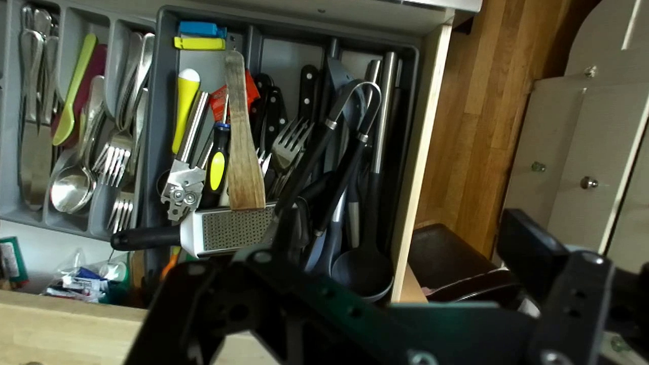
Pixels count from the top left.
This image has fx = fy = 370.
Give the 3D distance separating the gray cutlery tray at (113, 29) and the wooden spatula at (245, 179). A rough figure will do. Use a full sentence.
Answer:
The actual distance between the gray cutlery tray at (113, 29) and the wooden spatula at (245, 179) is close to 10 in.
